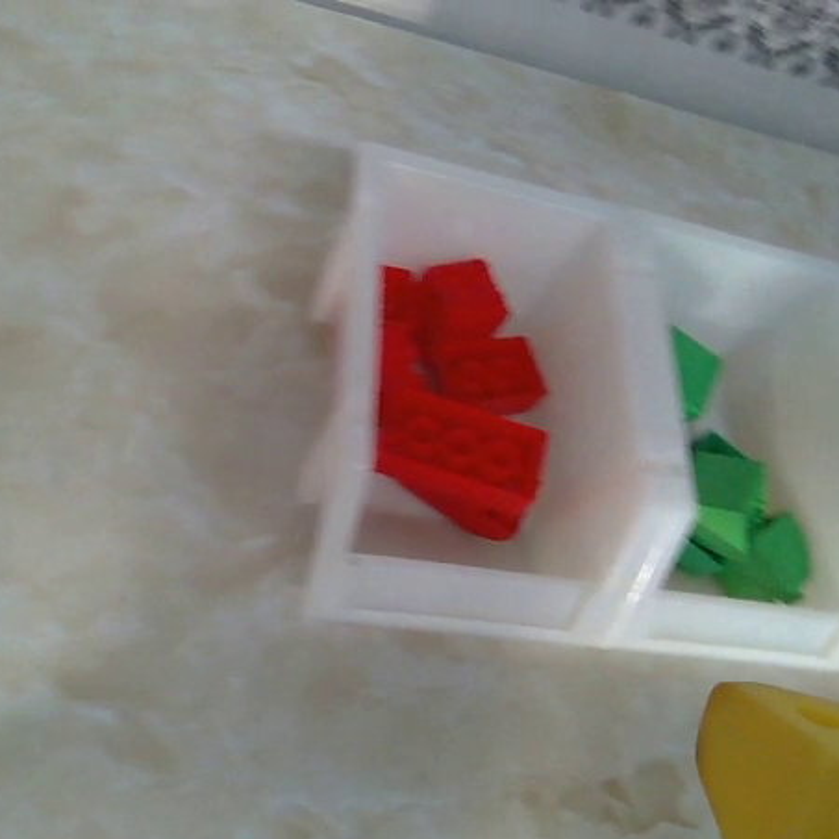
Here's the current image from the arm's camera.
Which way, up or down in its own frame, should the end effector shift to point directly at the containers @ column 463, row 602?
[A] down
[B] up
A
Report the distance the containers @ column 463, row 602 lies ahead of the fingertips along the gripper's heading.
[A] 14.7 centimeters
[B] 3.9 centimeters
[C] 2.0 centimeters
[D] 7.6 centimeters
A
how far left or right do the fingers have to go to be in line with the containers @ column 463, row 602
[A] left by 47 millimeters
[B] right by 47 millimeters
B
